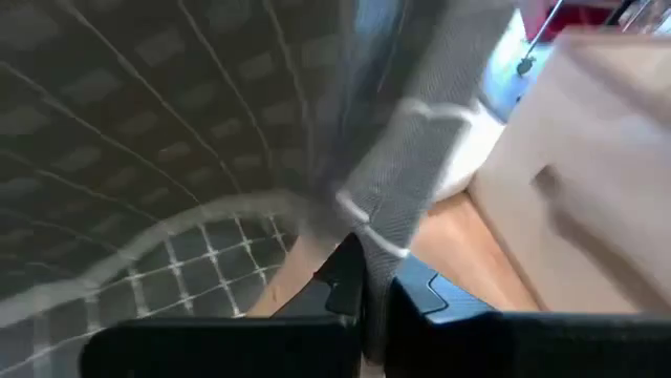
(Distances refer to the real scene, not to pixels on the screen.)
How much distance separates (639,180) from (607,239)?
0.178 feet

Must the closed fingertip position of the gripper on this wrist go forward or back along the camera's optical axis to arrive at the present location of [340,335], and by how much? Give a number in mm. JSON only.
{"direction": "back", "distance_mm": 75}

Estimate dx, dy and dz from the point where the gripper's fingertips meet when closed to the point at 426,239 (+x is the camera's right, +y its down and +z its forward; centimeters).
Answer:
(9.1, 3.6, 26.7)

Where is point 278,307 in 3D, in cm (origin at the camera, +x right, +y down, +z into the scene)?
(-4.7, 9.8, 28.6)

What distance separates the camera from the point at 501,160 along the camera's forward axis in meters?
0.373

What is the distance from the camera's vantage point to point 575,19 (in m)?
2.590

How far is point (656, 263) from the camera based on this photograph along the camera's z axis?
0.241 m

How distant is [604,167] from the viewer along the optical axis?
0.878 feet

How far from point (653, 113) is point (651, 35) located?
0.154 metres

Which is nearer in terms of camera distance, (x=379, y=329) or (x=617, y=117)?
(x=379, y=329)

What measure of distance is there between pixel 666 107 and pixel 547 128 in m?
0.091

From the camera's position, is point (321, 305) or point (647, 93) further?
point (647, 93)

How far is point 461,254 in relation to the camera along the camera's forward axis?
0.373m

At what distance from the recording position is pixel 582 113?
10.98 inches

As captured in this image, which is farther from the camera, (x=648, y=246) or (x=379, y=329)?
(x=648, y=246)

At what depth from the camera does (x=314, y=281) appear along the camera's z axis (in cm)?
7.0

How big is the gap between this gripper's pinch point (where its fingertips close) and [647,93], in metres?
0.259

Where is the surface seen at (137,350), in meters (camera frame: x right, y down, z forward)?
(-0.020, 0.016, 0.034)

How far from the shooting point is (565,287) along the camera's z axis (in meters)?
0.314

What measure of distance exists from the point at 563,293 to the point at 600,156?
133mm

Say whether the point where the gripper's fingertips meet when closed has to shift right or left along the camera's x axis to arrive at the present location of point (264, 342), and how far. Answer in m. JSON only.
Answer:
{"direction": "left", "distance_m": 0.017}

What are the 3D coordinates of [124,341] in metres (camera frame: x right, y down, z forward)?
(-0.021, 0.015, 0.034)

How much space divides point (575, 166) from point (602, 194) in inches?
1.26

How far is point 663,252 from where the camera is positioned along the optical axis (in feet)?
0.775

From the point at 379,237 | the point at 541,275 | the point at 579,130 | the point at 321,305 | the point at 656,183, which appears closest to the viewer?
the point at 321,305

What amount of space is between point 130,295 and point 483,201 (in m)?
0.379

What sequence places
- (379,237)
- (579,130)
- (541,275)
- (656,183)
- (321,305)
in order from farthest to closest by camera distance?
(541,275)
(579,130)
(656,183)
(379,237)
(321,305)
